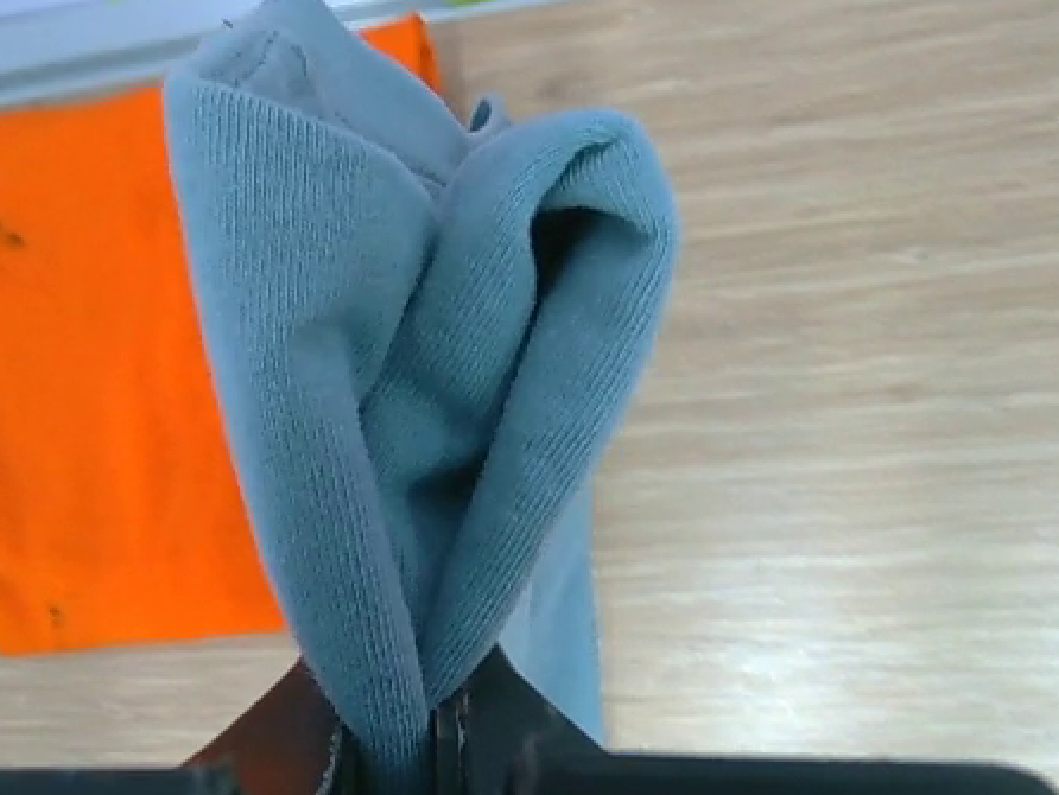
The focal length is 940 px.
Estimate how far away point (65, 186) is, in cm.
36.2
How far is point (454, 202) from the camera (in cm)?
11.0
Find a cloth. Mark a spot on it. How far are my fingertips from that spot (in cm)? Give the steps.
Where the fingertips would meet: pixel (411, 606), depth ~ 14.9 cm
Cloth: pixel (100, 511), depth ~ 36.7 cm
Forward = object depth - fingertip depth = 36.7 - 14.9 = 21.8 cm
Right of the fingertips ~ -12.7 cm
Down from the fingertips ~ -1.0 cm
Straight-line distance = sqrt(forward**2 + right**2 + down**2) = sqrt(21.8**2 + (-12.7)**2 + (-1.0)**2) = 25.2 cm
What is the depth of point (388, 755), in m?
0.089
